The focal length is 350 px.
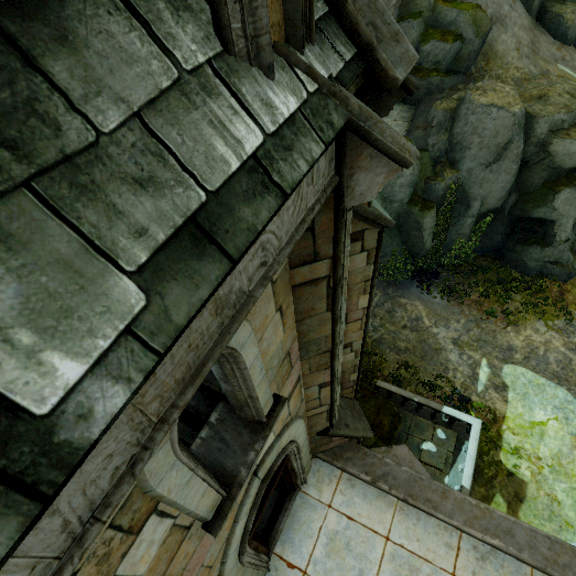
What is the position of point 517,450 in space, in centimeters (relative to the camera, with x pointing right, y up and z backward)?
(867, -619, -1348)

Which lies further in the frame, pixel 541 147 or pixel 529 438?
pixel 541 147

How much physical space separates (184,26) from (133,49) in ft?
1.05

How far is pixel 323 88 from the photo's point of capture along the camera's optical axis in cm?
217

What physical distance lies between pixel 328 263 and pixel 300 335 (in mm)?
1160

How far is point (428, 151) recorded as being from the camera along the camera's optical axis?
1683 cm

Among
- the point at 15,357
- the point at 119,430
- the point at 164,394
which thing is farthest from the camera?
the point at 164,394

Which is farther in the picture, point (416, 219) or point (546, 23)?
point (546, 23)

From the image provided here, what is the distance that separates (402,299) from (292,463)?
46.8 feet

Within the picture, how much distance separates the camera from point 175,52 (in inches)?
59.7

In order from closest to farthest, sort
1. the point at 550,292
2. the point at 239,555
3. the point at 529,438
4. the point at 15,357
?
the point at 15,357, the point at 239,555, the point at 529,438, the point at 550,292

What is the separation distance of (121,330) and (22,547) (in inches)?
29.5

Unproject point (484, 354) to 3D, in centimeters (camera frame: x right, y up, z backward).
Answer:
(907, -308, -1653)

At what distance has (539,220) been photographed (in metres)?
17.5

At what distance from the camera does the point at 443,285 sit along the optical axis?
754 inches

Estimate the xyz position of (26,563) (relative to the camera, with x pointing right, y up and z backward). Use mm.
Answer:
(-867, -915, -1135)

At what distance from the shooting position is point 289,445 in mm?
5306

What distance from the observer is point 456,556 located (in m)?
7.07

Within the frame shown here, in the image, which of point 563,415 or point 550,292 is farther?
point 550,292

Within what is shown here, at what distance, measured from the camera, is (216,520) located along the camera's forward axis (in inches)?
131

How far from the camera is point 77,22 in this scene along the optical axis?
1.27 metres

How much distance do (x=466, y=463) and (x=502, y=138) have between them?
13.1 m

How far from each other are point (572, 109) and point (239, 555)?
20.1m
